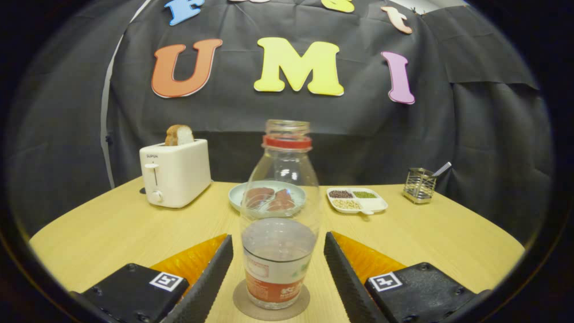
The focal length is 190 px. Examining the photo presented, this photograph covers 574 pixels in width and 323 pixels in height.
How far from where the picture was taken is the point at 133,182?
491 mm

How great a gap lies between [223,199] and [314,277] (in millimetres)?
328

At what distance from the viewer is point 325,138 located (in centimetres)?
68.2

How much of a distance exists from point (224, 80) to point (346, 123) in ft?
1.625

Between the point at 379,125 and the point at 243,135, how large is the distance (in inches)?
21.54

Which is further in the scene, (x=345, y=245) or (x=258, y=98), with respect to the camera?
(x=258, y=98)

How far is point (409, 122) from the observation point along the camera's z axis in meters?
0.724

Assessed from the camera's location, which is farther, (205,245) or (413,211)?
(413,211)

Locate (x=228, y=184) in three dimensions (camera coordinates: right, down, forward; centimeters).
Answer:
(-18.7, 8.4, 57.8)

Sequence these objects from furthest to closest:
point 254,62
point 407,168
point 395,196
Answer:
point 407,168 → point 254,62 → point 395,196

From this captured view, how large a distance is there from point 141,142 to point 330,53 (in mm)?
894

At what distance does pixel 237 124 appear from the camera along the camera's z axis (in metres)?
0.635

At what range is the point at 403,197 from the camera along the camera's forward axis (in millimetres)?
524

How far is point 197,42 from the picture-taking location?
0.571m

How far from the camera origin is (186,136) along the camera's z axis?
17.86 inches

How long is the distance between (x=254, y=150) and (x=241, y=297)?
55.1 cm

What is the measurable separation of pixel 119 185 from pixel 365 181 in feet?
3.701

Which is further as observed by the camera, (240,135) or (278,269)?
(240,135)

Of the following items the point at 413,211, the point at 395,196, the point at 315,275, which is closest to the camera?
the point at 315,275

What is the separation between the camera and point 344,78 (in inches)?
26.36

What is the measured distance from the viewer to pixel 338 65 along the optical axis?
663mm

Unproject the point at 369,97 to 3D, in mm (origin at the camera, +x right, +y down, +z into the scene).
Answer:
(341, -302, 685)

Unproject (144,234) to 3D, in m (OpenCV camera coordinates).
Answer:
(-0.258, 0.150, 0.242)
